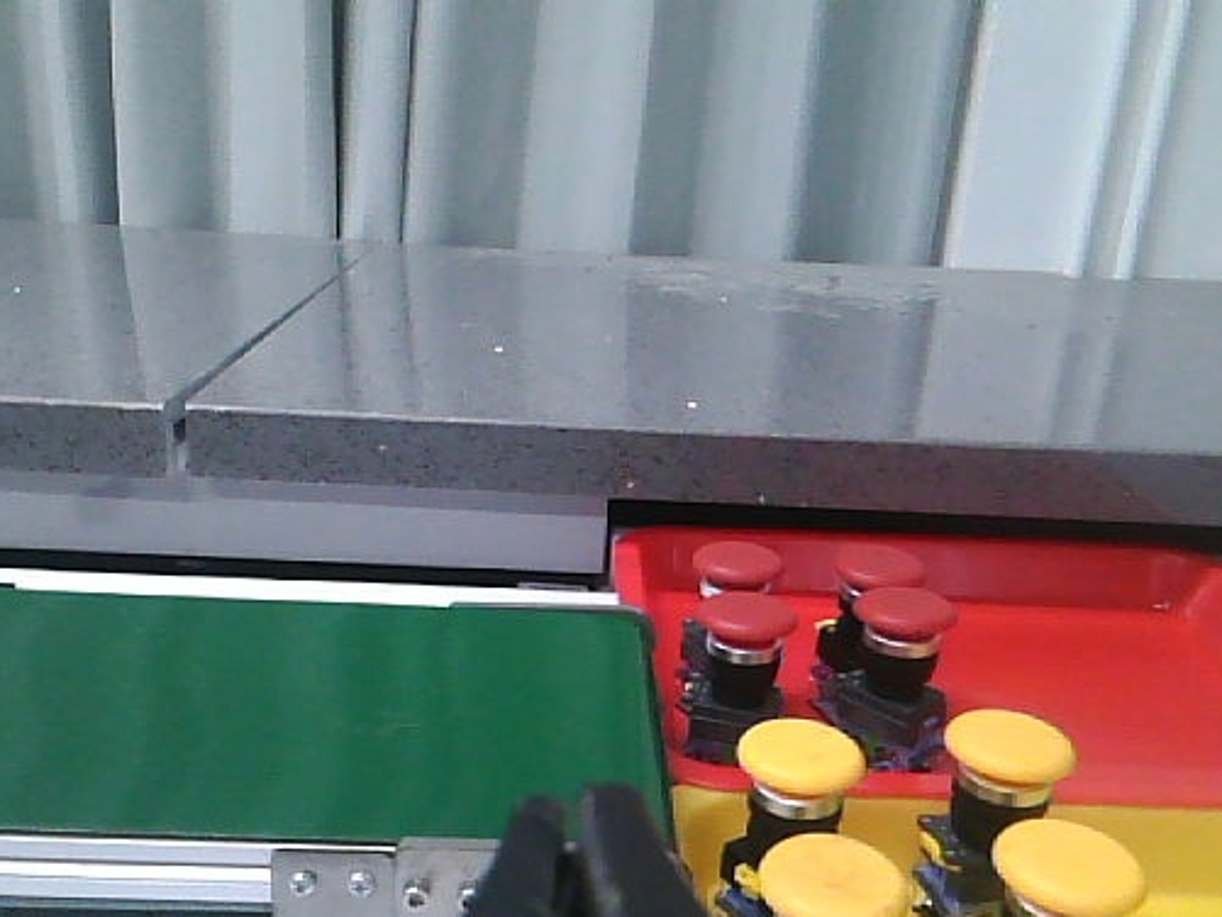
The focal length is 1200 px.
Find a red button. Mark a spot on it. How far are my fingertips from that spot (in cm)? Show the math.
Where the fingertips would meet: pixel (598, 886), depth ≈ 11.7 cm
Red button: pixel (898, 610), depth ≈ 46.2 cm
Ahead = object depth - fingertip depth = 46.2 - 11.7 = 34.5 cm
Right of the fingertips ≈ 12.4 cm
Down from the fingertips ≈ -1.1 cm
Distance = sqrt(ahead^2 + right^2 + down^2) = sqrt(34.5^2 + 12.4^2 + (-1.1)^2) = 36.7 cm
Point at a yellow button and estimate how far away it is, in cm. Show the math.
Position in the image: (828, 884)
Edges: (761, 862), (906, 911)
Apparent span = sqrt((906 - 761)^2 + (911 - 862)^2) = 153 px
Physical span ≈ 3.8 cm
Depth = focal length * physical span / apparent span = 1200 * 3.8 / 153 = 29.8 cm
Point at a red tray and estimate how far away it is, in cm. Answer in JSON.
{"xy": [1196, 696], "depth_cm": 56.2}
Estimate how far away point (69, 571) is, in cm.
65.2
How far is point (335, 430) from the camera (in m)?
0.61
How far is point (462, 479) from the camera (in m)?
0.62
